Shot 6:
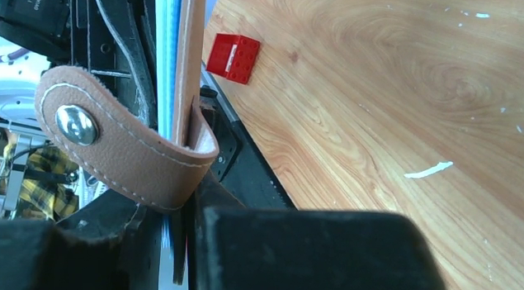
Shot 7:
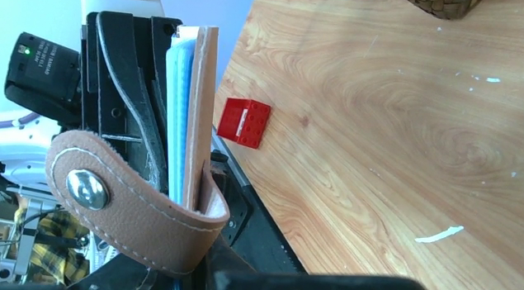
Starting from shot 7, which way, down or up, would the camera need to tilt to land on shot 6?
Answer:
down
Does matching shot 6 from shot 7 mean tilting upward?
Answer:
no
